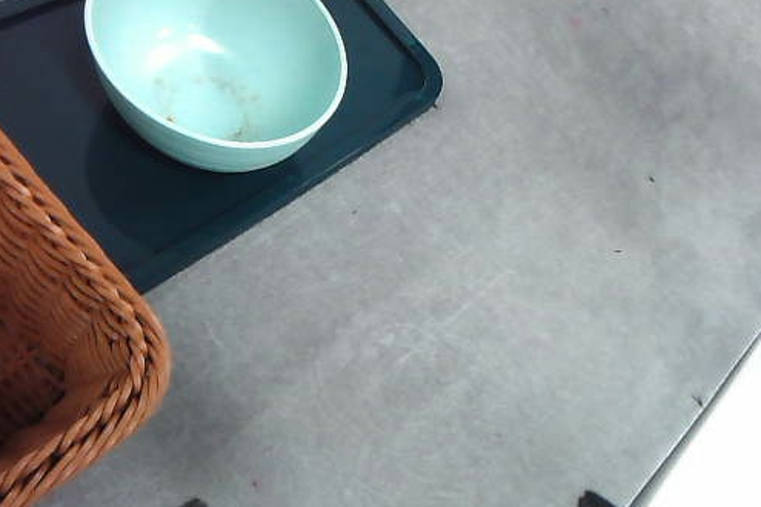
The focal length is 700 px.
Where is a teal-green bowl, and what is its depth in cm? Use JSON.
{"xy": [225, 69], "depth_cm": 38.6}
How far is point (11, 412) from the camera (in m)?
0.29
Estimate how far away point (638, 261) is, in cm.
46.0
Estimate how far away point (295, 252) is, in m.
0.37
